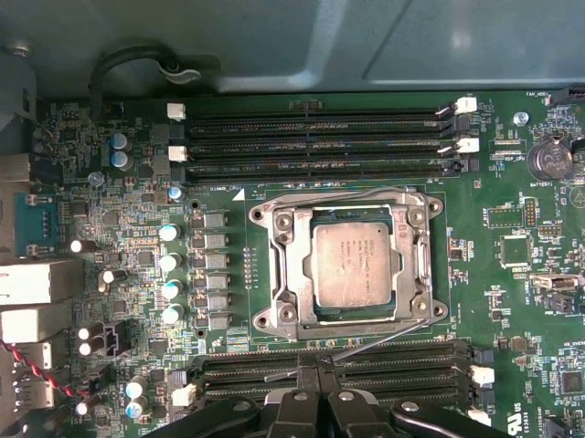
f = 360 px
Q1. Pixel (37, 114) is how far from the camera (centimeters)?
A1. 18.3 centimeters

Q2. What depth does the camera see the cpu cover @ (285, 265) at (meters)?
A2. 0.184 meters

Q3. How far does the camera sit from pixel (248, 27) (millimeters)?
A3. 138 millimeters

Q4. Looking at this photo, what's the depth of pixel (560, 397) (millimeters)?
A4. 197 millimeters

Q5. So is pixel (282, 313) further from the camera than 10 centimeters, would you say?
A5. Yep

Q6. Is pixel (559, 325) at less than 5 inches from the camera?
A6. Nope

